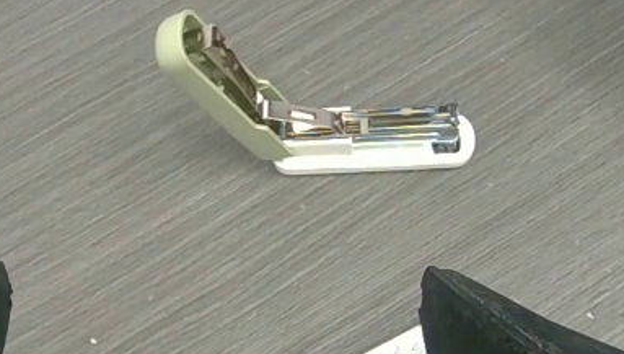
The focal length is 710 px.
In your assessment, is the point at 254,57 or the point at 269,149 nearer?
the point at 269,149

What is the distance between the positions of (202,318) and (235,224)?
54 millimetres

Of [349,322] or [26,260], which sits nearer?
[349,322]

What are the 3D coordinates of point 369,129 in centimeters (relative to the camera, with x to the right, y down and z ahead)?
(2.8, -2.4, 36.7)

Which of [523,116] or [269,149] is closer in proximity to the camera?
[269,149]

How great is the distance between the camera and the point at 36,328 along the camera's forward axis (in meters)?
0.353

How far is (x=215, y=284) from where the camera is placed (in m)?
0.359

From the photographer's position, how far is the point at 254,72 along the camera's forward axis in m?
0.417

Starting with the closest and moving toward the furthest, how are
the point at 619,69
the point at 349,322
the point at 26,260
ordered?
the point at 349,322 < the point at 26,260 < the point at 619,69

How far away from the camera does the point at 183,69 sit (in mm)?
294

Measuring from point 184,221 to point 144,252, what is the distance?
2.7 cm

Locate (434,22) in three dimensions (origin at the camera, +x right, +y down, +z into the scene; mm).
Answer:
(69, -90, 424)

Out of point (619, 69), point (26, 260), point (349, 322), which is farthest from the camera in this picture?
point (619, 69)

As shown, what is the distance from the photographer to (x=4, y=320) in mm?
141

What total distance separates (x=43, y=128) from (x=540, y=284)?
28.8cm

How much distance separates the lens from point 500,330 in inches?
4.33

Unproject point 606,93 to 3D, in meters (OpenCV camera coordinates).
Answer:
(0.154, -0.044, 0.394)

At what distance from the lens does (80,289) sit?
1.185ft

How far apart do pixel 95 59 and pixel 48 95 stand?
37 millimetres

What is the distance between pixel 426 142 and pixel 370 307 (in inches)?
3.46

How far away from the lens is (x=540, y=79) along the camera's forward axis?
401 millimetres

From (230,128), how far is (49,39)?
177mm

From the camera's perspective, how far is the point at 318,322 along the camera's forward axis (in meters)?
0.347
